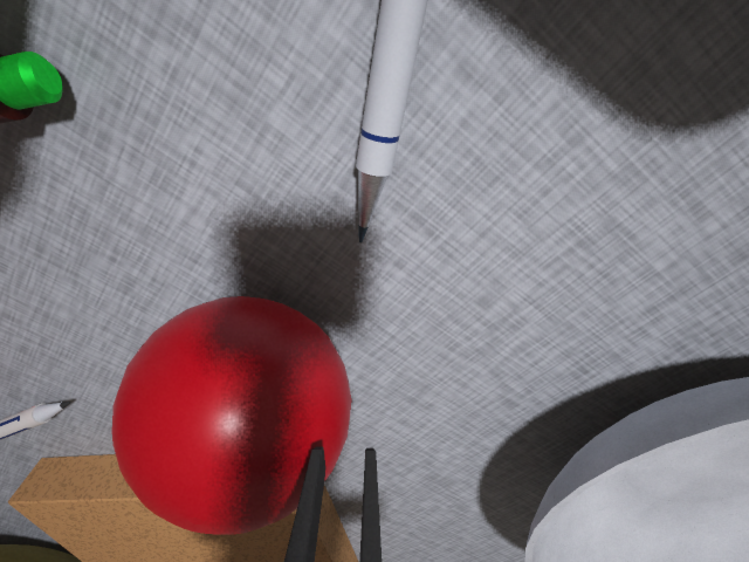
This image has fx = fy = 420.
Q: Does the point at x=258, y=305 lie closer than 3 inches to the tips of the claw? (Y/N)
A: Y
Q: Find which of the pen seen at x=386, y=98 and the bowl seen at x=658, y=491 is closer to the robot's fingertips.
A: pen
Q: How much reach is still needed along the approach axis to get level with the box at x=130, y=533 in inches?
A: 1.5
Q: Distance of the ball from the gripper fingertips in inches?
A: 1.3
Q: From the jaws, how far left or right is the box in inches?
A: 5.0 left
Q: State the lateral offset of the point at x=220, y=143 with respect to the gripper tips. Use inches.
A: 1.6 left
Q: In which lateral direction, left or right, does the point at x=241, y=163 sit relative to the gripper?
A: left
